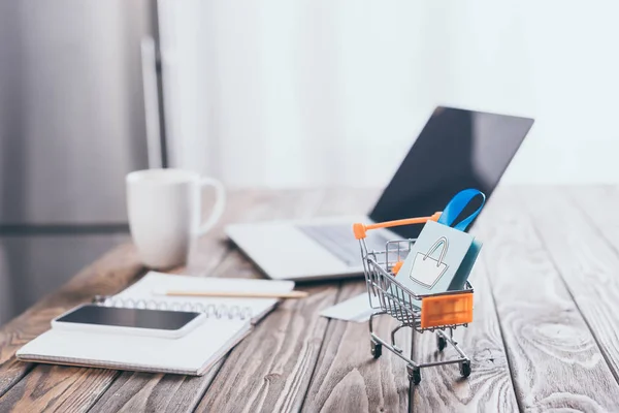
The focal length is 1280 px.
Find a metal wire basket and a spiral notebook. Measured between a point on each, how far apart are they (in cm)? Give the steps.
Metal wire basket: at (411, 304), depth ≈ 102.0 cm
Spiral notebook: at (161, 348), depth ≈ 108.7 cm
Difference in the image plane ≈ 21.0 cm
Depth difference = 108.7 - 102.0 = 6.7 cm
Total distance = sqrt(difference in the image plane^2 + depth difference^2) = sqrt(21.0^2 + 6.7^2) = 22.0 cm
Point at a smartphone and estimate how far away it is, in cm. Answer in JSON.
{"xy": [128, 320], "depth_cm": 114.0}
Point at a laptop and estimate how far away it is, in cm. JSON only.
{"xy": [405, 195], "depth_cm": 140.0}
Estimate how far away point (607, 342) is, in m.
1.12
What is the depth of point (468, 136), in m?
1.34
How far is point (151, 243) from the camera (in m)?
1.36
